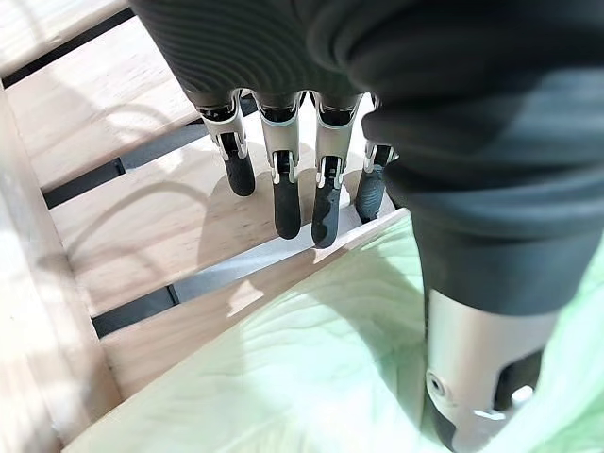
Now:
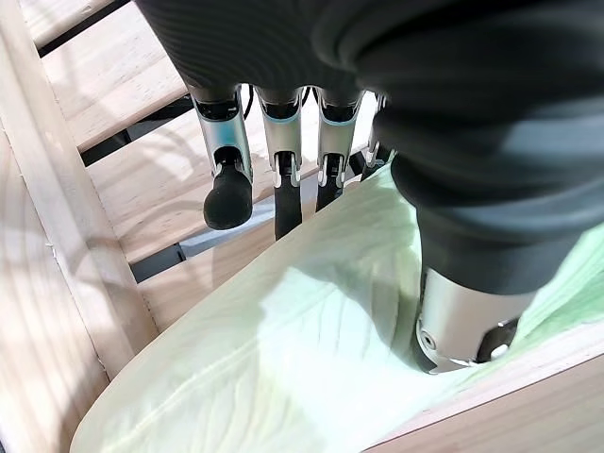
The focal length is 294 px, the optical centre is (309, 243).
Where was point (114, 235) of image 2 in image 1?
[76, 286]
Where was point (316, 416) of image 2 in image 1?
out of view
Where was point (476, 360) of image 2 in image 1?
on the gripper
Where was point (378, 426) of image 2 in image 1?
out of view
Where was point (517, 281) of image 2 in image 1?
on the gripper
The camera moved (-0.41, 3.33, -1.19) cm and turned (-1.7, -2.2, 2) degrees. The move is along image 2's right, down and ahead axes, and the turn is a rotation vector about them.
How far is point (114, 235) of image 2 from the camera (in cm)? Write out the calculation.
In image 1: (76, 286)
Lens distortion: small
With the camera's turn undone = (76, 286) rotated by (1.7, 2.2, -2) degrees = (96, 284)
Shift in y = 284 - 235 = 49 px
Pixels from centre = 284 - 243 = 41 px
Depth = (focal length × move down - pixels from centre × move ahead) / shift = (294 × 3.33 - 41 × (-1.19)) / 49 = (979.02 - (-48.79)) / 49 = 1027.81 / 49 = 21.0 cm
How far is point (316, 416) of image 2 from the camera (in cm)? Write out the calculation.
In image 1: out of view, so can't triangulate
Depth ≈ 11.3 cm
